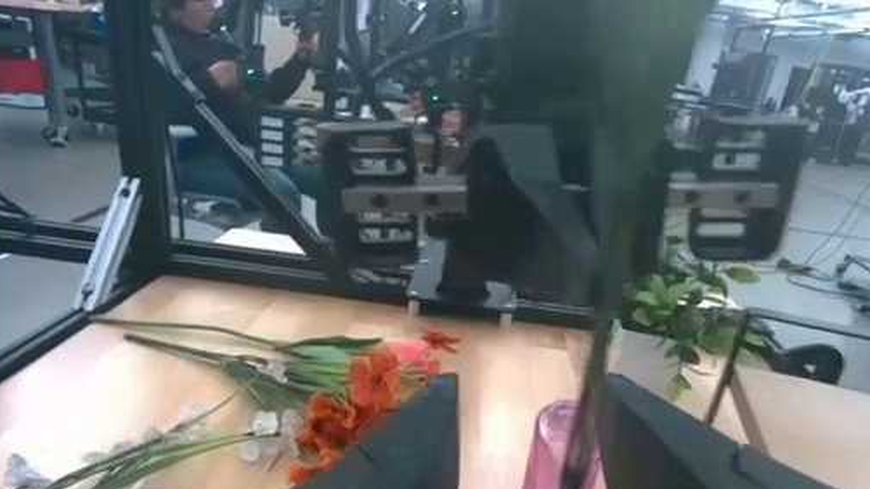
Tell me whether the purple vase is above or below the gripper axis in the wrist view, and how far. Report lengths in cm. Format: JSON Positive means down.
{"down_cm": 14}

Tell me how much farther the gripper must advance to line up with the purple vase. Report lengths in cm. Format: JSON
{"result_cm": 22}

Need the left-right offset of the purple vase wrt the fingertips. Report lengths in cm. Format: JSON Positive means right.
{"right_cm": 4}

